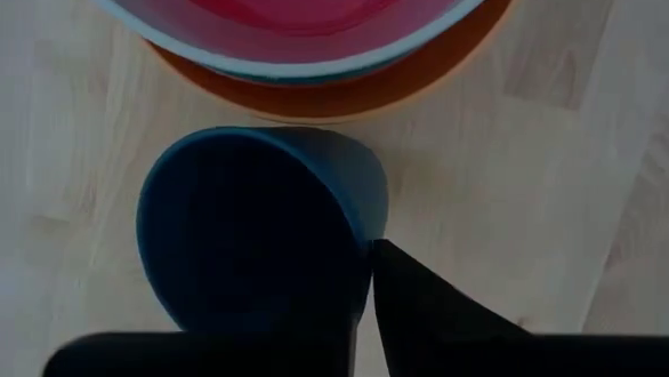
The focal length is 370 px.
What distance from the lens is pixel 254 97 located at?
0.451 ft

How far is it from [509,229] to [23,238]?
28.1 centimetres

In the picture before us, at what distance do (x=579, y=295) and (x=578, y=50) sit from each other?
0.137 metres

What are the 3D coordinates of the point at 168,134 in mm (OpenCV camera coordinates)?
(-92, -30, 202)

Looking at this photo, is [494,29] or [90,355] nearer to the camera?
[90,355]

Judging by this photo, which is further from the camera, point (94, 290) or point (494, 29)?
point (94, 290)

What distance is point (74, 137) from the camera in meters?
0.202

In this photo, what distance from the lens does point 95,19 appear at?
0.637ft

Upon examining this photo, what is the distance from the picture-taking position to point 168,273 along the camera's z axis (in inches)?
4.80

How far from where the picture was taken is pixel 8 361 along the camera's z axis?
0.221m

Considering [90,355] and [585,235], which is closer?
[90,355]

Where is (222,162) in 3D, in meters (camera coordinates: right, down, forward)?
(-0.044, -0.010, 0.143)

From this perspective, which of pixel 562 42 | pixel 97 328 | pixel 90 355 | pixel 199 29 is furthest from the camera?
pixel 97 328

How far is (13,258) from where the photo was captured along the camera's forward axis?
0.212 m

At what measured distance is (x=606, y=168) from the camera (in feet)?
0.675

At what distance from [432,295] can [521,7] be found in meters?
0.186

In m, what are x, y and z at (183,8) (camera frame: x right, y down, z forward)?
(-0.043, -0.051, 0.103)

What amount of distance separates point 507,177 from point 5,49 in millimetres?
283

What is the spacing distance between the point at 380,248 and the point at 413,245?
0.388 feet

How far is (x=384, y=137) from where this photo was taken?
203mm

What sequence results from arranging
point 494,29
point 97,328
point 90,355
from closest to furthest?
point 90,355, point 494,29, point 97,328

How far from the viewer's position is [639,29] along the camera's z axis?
0.643 feet

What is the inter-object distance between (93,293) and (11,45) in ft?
0.473
